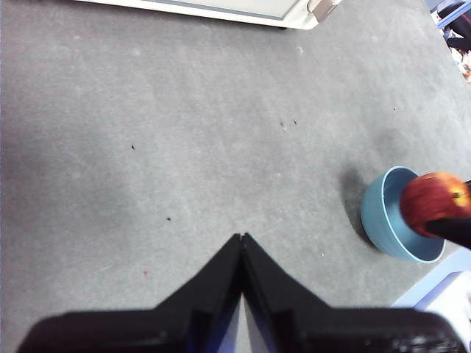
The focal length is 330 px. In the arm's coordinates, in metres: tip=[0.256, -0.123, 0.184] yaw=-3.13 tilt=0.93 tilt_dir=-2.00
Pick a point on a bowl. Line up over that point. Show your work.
Bowl: at (383, 218)
Spot straight below the gripper: (130, 303)
Offset right in the picture ~ 0.256 m
Offset up in the picture ~ 0.096 m
Picture right, in the arm's axes = (cos(yaw), sin(yaw)) = (cos(-3.13), sin(-3.13)) = (-1.000, -0.012)
Picture up, in the arm's axes = (-sin(yaw), cos(yaw)) = (0.012, -1.000)
Move = offset right * picture right + offset up * picture up = 0.256 * (-1.000, -0.012) + 0.096 * (0.012, -1.000) = (-0.255, -0.099) m
Target = tip + move = (0.256, -0.123) + (-0.255, -0.099) = (0.001, -0.222) m
Distance to move = sqrt((-0.255)**2 + (-0.099)**2) = 0.274 m
Lined up to begin with (within 0.02 m)? 0.274 >= 0.02, so no
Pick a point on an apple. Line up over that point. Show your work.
Apple: at (433, 202)
Spot straight below the gripper: (130, 303)
Offset right in the picture ~ 0.296 m
Offset up in the picture ~ 0.109 m
Picture right, in the arm's axes = (cos(yaw), sin(yaw)) = (cos(-3.13), sin(-3.13)) = (-1.000, -0.012)
Picture up, in the arm's axes = (-sin(yaw), cos(yaw)) = (0.012, -1.000)
Move = offset right * picture right + offset up * picture up = 0.296 * (-1.000, -0.012) + 0.109 * (0.012, -1.000) = (-0.295, -0.113) m
Target = tip + move = (0.256, -0.123) + (-0.295, -0.113) = (-0.039, -0.236) m
Distance to move = sqrt((-0.295)**2 + (-0.113)**2) = 0.316 m
Lined up to begin with (within 0.02 m)? 0.316 >= 0.02, so no
